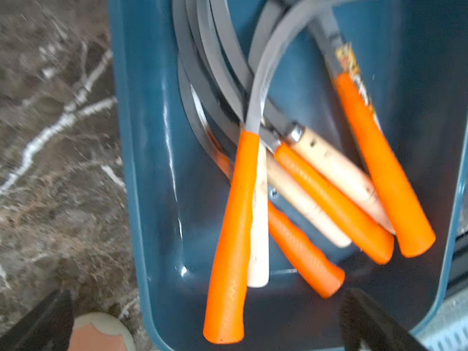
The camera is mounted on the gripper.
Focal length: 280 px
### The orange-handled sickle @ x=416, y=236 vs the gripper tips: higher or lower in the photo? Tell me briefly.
The orange-handled sickle @ x=416, y=236 is higher in the photo.

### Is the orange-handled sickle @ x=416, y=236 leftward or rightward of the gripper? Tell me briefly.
Right for the orange-handled sickle @ x=416, y=236.

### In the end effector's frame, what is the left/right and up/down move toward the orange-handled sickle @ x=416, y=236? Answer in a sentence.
Go 159 mm right and 67 mm down.

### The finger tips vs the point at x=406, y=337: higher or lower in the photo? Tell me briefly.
In the photo, the finger tips appear higher than the point at x=406, y=337.

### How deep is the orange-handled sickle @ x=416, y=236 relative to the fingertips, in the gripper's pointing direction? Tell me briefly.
Something like 99 mm.

